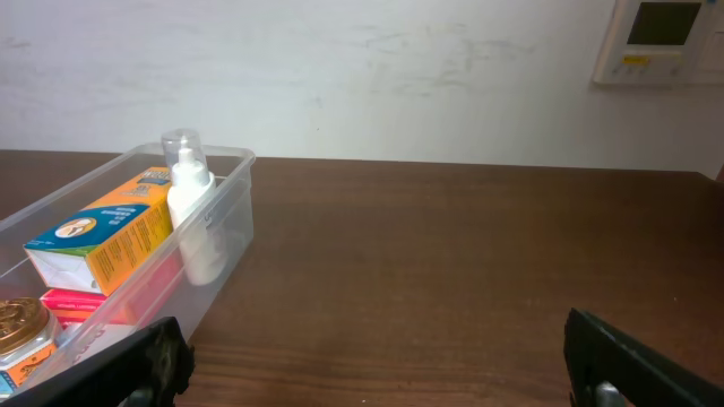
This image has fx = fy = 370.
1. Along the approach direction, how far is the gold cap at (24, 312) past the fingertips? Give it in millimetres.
Approx. 118 millimetres.
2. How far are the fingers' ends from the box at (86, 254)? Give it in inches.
9.9 inches from the fingertips.
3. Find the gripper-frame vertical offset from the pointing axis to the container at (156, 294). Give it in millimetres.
Go 87 millimetres down.
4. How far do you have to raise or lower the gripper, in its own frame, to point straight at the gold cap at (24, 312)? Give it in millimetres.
Move 98 millimetres down.
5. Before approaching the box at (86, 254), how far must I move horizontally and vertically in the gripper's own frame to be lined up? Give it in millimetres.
The gripper should go 194 millimetres left and 70 millimetres down.
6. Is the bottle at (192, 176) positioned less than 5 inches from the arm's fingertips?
nope
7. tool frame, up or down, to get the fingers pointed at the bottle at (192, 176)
You'd move down.
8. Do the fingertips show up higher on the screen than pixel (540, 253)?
Nope.
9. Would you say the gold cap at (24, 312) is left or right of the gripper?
Pretty sure it's left.
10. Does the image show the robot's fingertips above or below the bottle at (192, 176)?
The robot's fingertips appear below the bottle at (192, 176) in the image.
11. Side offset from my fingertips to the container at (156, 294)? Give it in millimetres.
It comes to 136 millimetres left.
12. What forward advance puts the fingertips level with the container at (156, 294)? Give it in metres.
About 0.124 metres along the axis.
